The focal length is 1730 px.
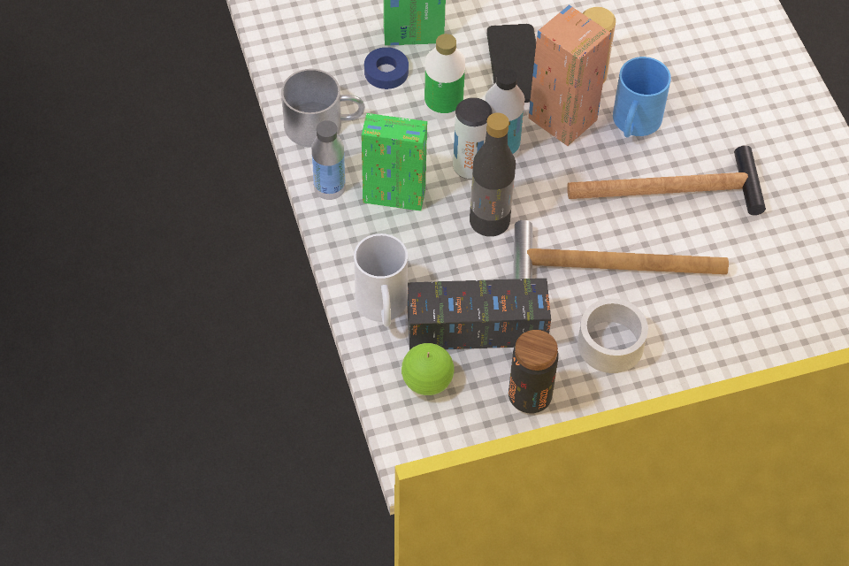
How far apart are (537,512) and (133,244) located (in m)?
1.559

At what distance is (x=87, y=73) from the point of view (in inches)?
150.43

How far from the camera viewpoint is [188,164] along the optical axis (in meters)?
3.687

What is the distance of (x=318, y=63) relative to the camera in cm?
270.4

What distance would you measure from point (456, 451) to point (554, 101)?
69.6 centimetres

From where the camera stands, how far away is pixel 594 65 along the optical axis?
2510 mm

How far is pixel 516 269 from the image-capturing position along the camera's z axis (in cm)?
247.1

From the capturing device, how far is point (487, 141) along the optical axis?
2.376 metres

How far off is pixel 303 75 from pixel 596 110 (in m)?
0.446

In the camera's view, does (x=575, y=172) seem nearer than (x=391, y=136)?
No

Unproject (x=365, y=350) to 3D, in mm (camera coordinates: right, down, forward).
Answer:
(-82, 95, 2417)

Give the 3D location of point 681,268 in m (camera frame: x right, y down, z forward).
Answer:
(0.368, -0.021, 2.480)

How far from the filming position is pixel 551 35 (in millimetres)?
2477

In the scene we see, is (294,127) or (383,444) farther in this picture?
(294,127)

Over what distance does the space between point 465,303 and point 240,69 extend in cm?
161.1

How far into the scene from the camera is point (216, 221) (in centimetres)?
360.7

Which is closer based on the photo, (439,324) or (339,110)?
(439,324)
